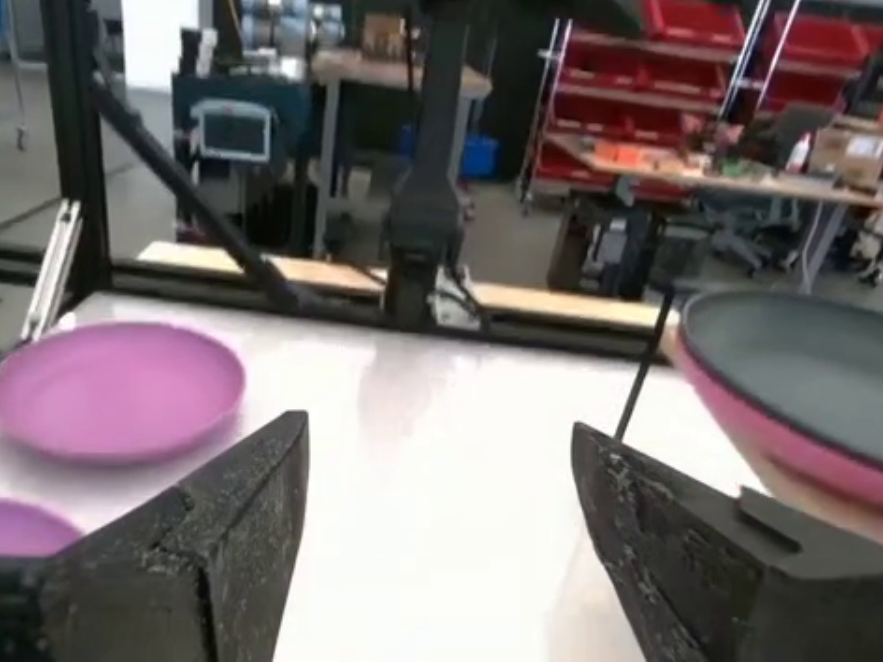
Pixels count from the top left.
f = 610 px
Q: fingers to the black plate near <844, 378> how far
Answer in a sentence.
A: Distance is 33.8 cm.
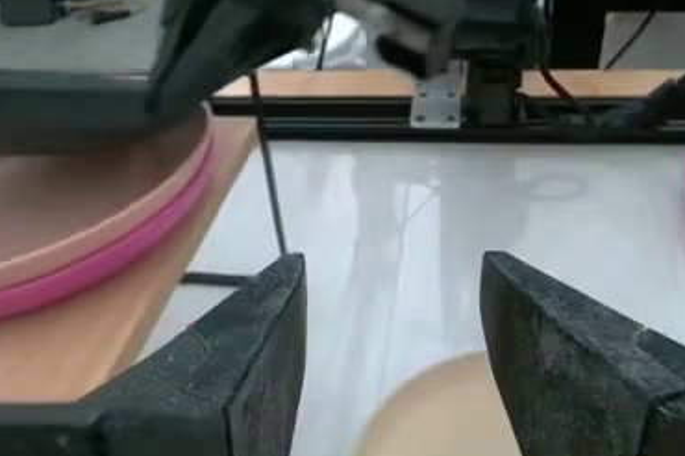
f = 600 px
Q: fingers to the magenta plate near <24, 288> how far
Answer in a sentence.
A: Distance is 17.9 cm.
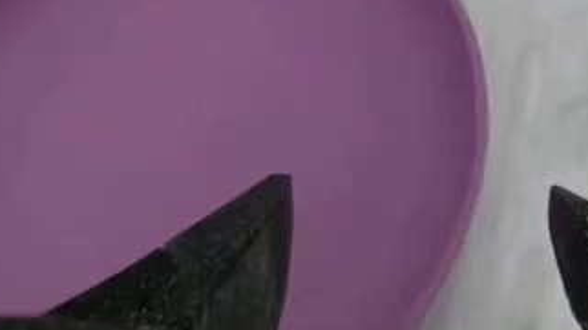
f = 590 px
Q: fingers to the plate near <172, 110> how far
Answer in a sentence.
A: Distance is 12.8 cm.
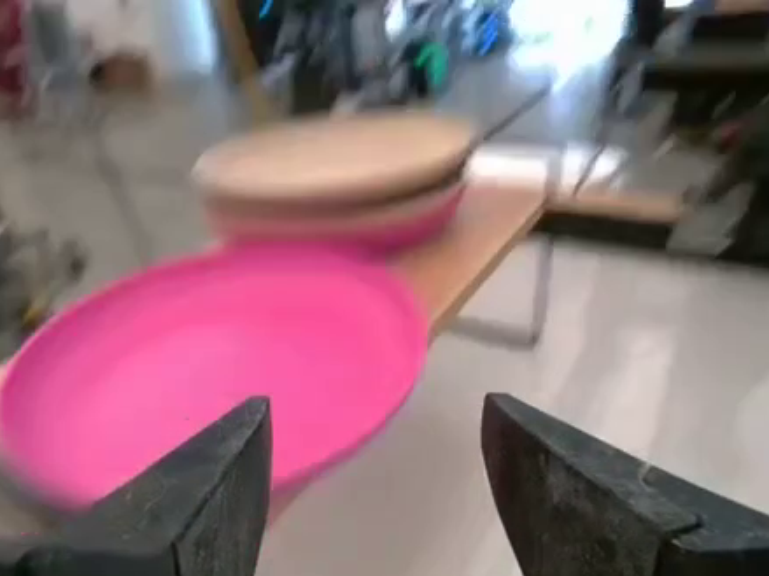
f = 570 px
Q: fingers to the single magenta plate near <216, 375> how far
Answer in a sentence.
A: Distance is 19.1 cm.
